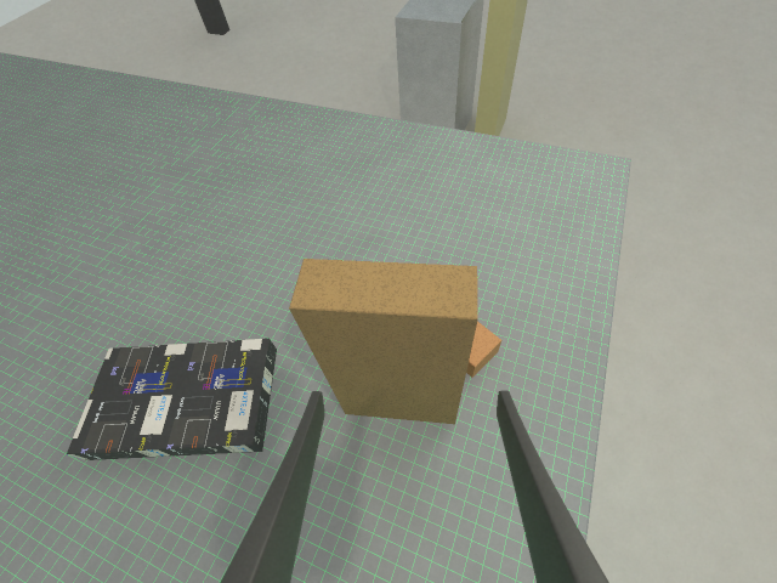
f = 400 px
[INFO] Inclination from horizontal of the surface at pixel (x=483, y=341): 0 degrees
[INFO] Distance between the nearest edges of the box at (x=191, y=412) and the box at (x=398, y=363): 8.9 cm
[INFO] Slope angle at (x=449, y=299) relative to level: 0 degrees
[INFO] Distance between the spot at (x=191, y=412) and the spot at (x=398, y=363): 25.9 cm
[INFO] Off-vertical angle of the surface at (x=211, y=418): 90 degrees
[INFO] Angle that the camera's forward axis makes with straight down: 34 degrees
